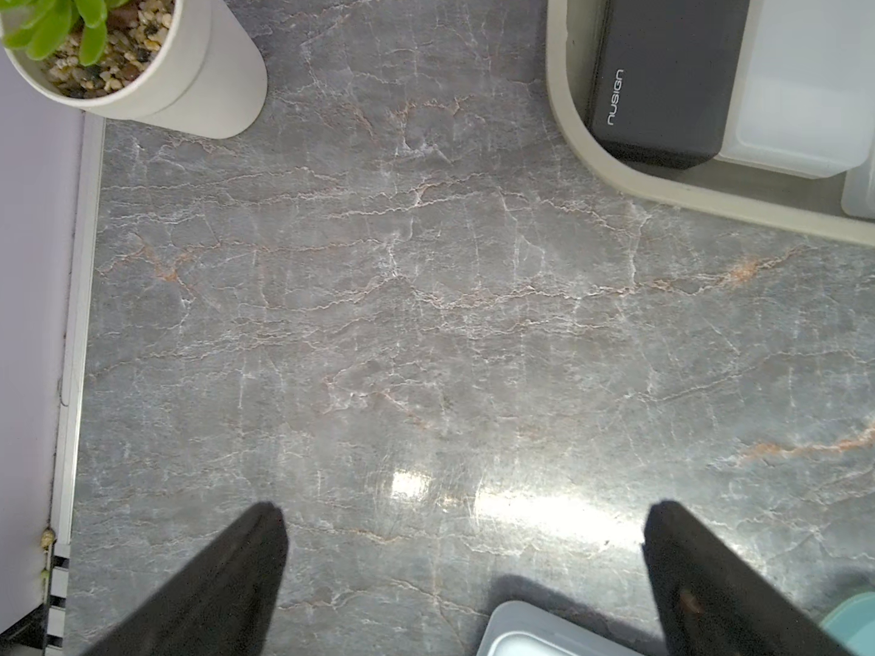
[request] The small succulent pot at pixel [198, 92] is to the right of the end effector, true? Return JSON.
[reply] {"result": false}
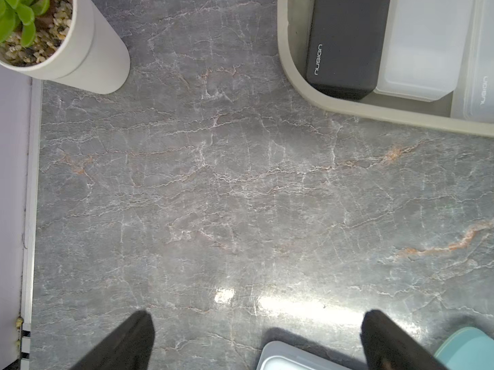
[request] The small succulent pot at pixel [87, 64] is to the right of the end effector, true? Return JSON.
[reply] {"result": false}
